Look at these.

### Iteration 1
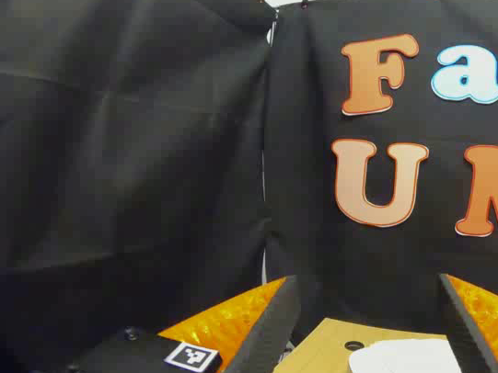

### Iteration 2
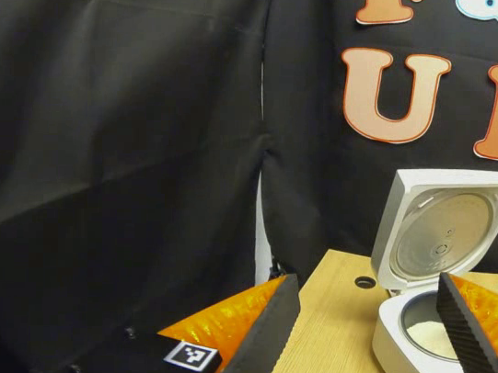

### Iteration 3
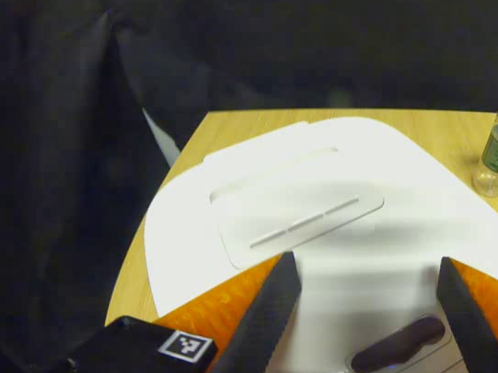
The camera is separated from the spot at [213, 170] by 24 centimetres.
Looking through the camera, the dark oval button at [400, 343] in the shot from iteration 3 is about 11 centimetres away.
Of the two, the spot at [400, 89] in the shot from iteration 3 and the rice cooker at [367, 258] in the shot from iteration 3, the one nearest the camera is the rice cooker at [367, 258] in the shot from iteration 3.
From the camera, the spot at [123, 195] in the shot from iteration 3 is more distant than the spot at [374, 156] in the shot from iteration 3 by 64 centimetres.
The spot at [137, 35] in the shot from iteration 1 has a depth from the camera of 65 centimetres.
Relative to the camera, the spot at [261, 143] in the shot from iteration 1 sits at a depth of 111 centimetres.
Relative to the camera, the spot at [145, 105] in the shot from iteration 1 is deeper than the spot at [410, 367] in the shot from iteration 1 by 35 centimetres.
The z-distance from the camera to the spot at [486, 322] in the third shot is 7 centimetres.
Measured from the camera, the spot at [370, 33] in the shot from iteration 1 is 87 centimetres away.
